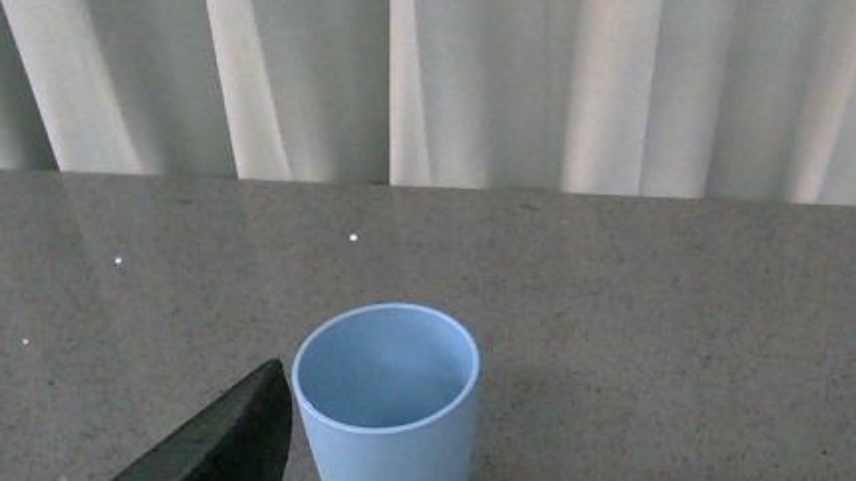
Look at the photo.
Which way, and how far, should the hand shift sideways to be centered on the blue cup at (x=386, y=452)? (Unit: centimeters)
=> Left by 6.9 centimeters.
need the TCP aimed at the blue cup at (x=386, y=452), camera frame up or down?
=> Down.
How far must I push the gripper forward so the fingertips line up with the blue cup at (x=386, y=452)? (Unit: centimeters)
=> 14.9 centimeters.
